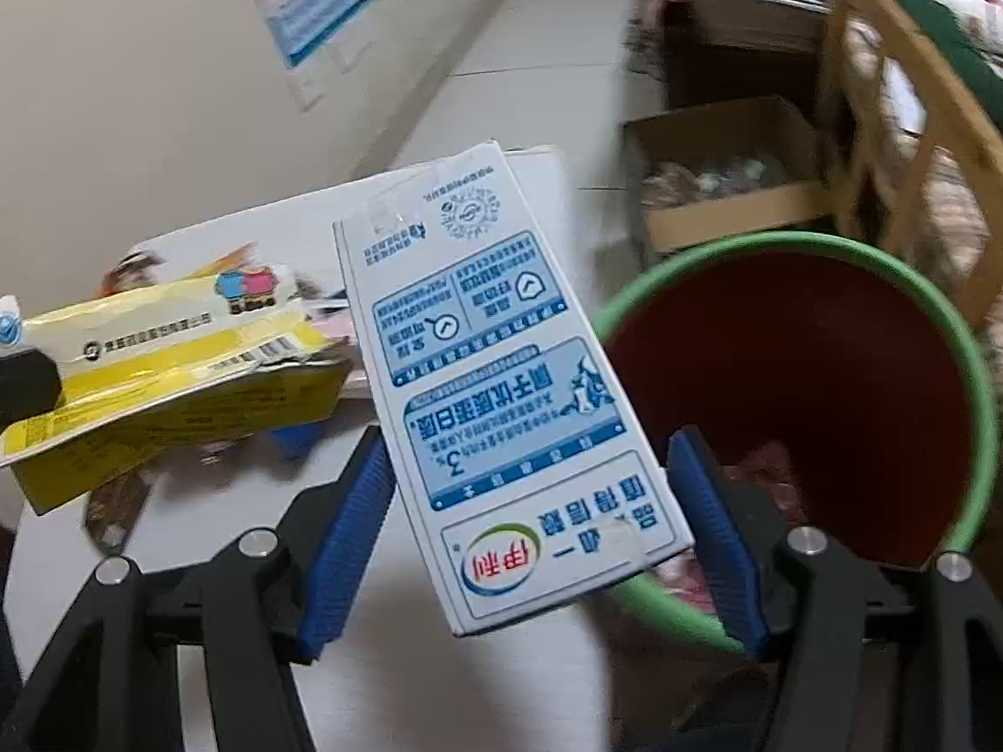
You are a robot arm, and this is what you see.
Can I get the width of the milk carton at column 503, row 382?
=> 5.0 centimeters.
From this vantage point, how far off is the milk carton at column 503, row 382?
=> 10.9 centimeters.
